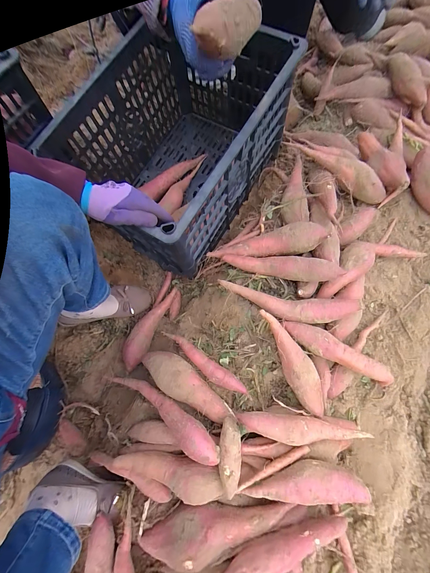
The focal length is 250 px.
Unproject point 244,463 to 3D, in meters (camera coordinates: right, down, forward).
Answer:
(0.055, 0.328, 0.463)

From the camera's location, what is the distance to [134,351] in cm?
59.1

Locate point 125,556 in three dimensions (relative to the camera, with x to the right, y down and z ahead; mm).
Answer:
(-147, 446, 414)

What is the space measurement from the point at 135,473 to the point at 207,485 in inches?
5.11

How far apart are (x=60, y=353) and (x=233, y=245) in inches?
19.96

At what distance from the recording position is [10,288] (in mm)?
272

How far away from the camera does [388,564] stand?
1.378ft

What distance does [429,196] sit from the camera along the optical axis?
62.2 cm

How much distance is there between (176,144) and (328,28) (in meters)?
0.885

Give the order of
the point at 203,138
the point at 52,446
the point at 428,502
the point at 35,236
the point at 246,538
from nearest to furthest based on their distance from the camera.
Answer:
the point at 35,236 → the point at 246,538 → the point at 428,502 → the point at 52,446 → the point at 203,138

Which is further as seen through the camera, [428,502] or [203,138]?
[203,138]

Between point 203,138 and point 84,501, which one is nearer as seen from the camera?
point 84,501

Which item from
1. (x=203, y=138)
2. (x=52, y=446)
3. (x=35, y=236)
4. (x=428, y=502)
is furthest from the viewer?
(x=203, y=138)

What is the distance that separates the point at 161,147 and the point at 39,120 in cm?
31.4

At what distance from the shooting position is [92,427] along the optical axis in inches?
22.29

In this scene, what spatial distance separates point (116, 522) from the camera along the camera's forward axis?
44.0cm

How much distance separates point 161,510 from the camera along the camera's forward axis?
44.9 centimetres

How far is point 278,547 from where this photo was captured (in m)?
0.385

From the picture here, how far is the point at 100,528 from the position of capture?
0.419m

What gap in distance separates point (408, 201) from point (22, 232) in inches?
32.84

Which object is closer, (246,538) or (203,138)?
(246,538)

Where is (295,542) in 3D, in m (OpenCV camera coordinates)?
(0.125, 0.399, 0.390)

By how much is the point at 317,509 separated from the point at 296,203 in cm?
60.4
